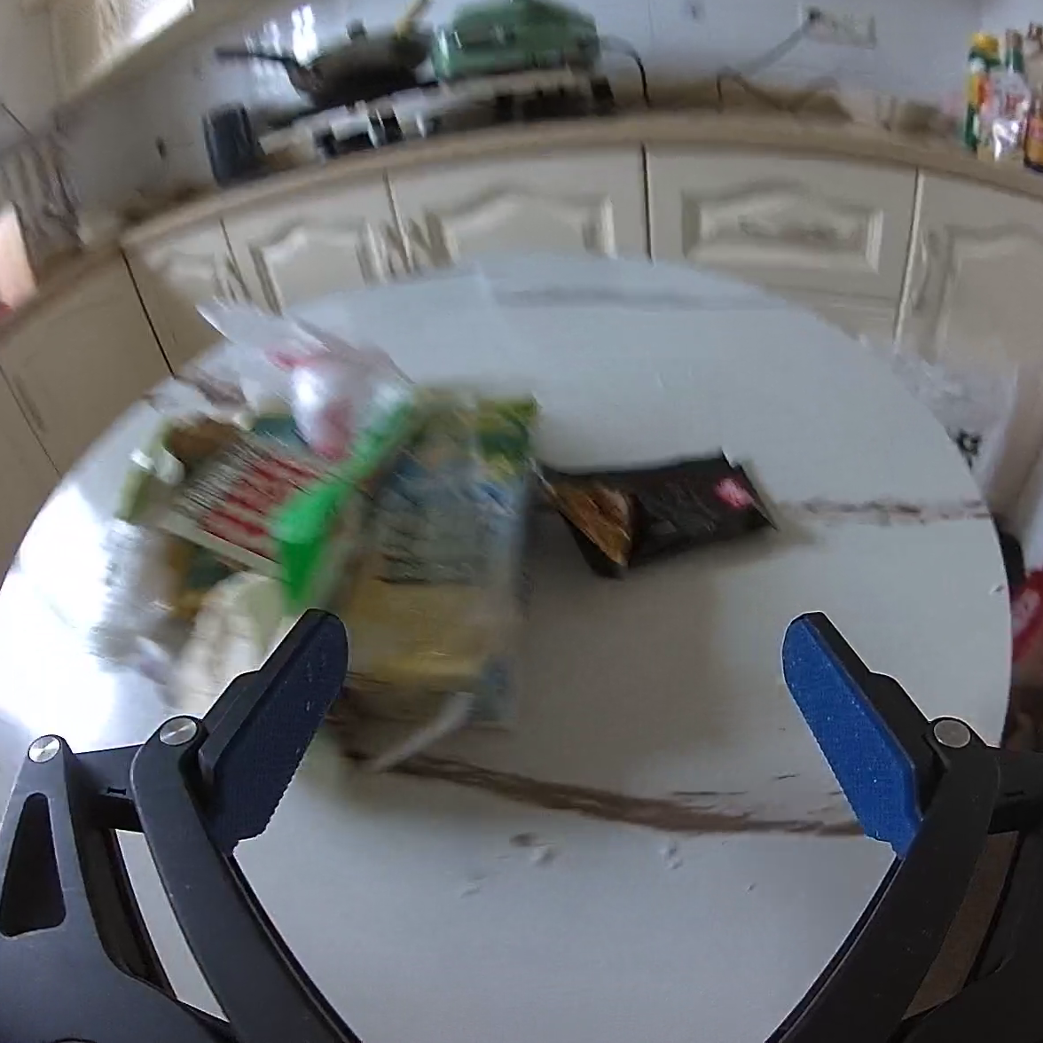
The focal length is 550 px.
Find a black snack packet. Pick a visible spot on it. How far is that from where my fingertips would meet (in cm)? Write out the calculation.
Where the fingertips would meet: pixel (564, 610), depth ≈ 12.9 cm
Black snack packet: pixel (637, 516), depth ≈ 20.6 cm
Ahead = object depth - fingertip depth = 20.6 - 12.9 = 7.7 cm
Right of the fingertips ≈ 2.8 cm
Down from the fingertips ≈ -1.5 cm
Distance = √(ahead² + right² + down²) = √(7.7² + 2.8² + (-1.5)²) = 8.3 cm
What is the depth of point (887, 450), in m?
0.231
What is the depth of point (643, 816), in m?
0.129
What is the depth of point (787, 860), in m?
0.111
